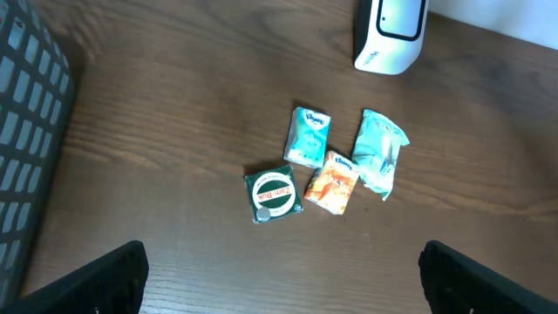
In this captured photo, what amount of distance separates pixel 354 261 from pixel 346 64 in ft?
0.98

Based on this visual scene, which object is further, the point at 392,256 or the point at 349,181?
the point at 392,256

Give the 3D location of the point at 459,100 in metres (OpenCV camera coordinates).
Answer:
(0.311, -0.100, 0.490)

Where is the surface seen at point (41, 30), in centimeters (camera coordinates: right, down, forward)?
(-22.1, -11.7, 25.8)

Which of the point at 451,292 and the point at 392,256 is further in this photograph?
the point at 392,256

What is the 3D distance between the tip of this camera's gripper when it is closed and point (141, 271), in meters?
0.05

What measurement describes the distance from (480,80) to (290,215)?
1.417ft

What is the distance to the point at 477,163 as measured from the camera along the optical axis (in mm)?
473

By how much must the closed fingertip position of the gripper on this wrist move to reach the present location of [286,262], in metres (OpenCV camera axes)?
(0.007, 0.105, 0.278)

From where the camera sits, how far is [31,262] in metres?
0.31

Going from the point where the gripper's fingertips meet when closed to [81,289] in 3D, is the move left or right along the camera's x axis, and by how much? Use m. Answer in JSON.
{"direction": "left", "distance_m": 0.049}

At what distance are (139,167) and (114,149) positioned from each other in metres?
0.04

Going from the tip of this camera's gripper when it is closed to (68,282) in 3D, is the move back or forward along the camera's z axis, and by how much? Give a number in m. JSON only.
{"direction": "back", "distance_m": 0.026}

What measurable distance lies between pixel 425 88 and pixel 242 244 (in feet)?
1.28

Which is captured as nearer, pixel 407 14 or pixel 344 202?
pixel 344 202

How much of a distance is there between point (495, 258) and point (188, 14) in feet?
1.98

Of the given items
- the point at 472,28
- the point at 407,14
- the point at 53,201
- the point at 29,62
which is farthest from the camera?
the point at 472,28

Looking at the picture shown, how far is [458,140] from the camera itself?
0.47 metres

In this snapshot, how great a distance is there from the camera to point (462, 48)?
51.5 centimetres

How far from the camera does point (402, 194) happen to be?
43.0 cm

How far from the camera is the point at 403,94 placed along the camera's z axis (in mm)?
466

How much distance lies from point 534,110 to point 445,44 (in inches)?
8.40

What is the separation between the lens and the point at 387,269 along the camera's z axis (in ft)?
1.32

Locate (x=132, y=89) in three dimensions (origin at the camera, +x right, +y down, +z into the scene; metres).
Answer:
(-0.198, -0.090, 0.372)

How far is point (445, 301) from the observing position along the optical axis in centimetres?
7.7

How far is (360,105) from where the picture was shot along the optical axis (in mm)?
443

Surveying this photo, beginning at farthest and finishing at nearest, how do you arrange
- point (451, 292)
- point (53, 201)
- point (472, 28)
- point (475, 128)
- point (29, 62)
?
point (472, 28) → point (475, 128) → point (53, 201) → point (29, 62) → point (451, 292)
